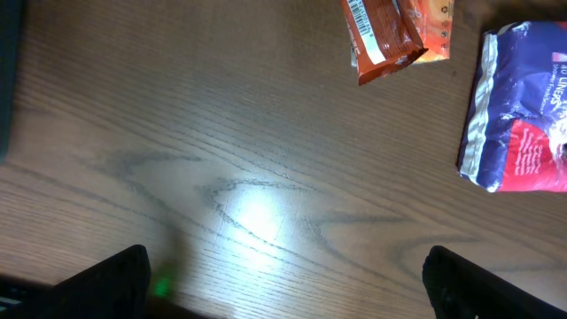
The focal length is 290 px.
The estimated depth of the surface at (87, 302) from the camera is 6.8cm.
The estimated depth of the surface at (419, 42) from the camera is 19.6cm.
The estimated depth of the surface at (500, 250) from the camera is 31.3cm.
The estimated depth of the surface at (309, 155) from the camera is 27.7cm.
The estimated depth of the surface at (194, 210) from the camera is 29.4cm.
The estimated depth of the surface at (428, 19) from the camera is 21.3cm.
